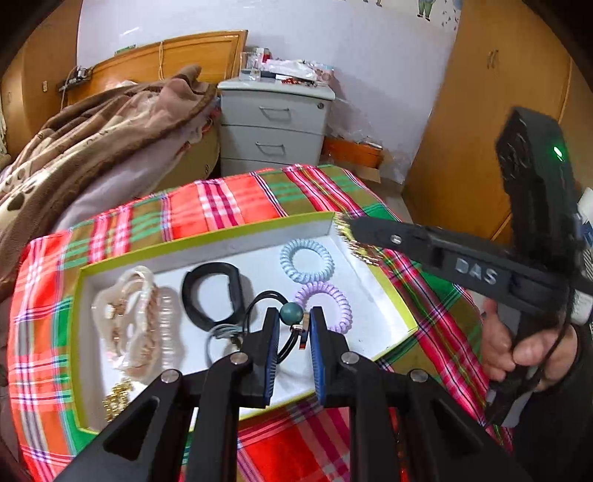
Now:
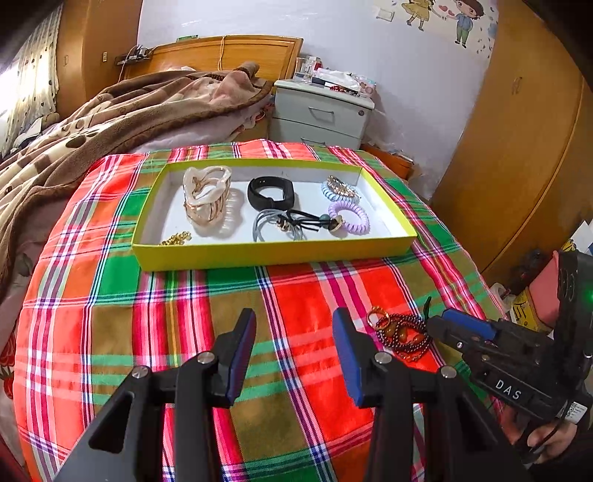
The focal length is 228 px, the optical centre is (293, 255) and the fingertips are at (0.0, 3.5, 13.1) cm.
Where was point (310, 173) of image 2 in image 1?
[265, 236]
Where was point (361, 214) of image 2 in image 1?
[339, 298]
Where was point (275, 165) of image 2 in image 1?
[215, 240]
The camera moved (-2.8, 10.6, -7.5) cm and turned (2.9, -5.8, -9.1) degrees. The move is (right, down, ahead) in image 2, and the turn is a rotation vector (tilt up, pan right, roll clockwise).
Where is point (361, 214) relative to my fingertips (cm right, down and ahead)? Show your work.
Same point in image 1: (339, 298)
Lens distortion: small
Corrected for the turn = (339, 298) rotated by (-2.9, 5.8, 9.1) degrees = (356, 320)
Shift in y = 320 − 214 = 106 px
Pixels from centre = 320 − 255 = 65 px
Depth = (focal length × move down − pixels from centre × move ahead) ÷ shift = (228 × 10.6 − 65 × (-7.5)) ÷ 106 = (2416.8 − (-487.5)) ÷ 106 = 2904.3 ÷ 106 = 27.4 cm
Right of the camera ≈ 8.6 cm
Down from the camera ≈ -5.1 cm
From the fingertips = (right, down, depth) − fingertips = (8.6, -5.1, 27.4) − (0.0, 3.5, 13.1) = (8.6, -8.6, 14.3) cm
Between the fingers? no
